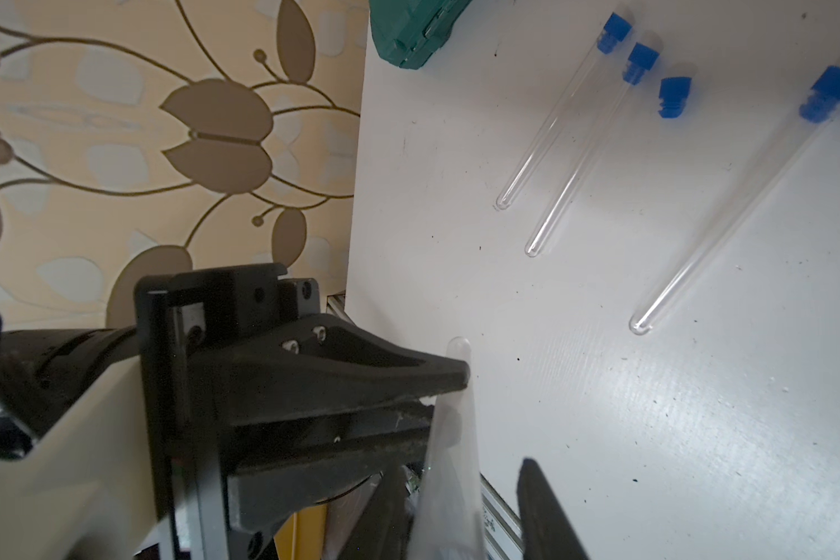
Q1. camera frame is x right, y down, z forward. where is the test tube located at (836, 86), in metres?
A1. (0.177, -0.079, 0.173)

Q2. What is the position of the blue stopper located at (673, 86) relative to the gripper's fingertip point, as x, y, z in metres with camera axes x right, y down, z forward?
A2. (0.132, -0.154, 0.131)

